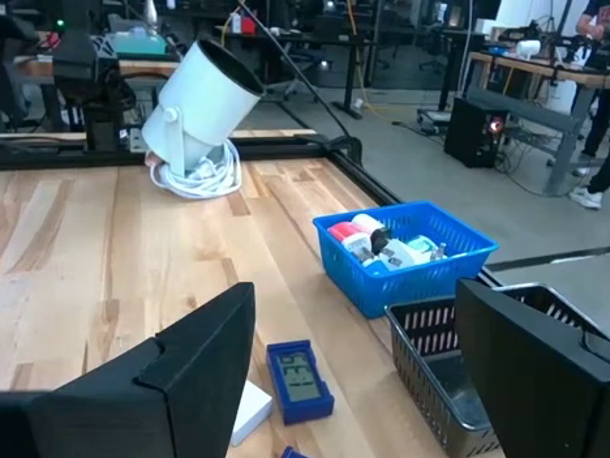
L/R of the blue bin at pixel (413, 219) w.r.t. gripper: right
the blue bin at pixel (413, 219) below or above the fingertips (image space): above
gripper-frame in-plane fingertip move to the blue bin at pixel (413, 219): right by 0.091 m; down by 0.099 m
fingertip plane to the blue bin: 0.366 m
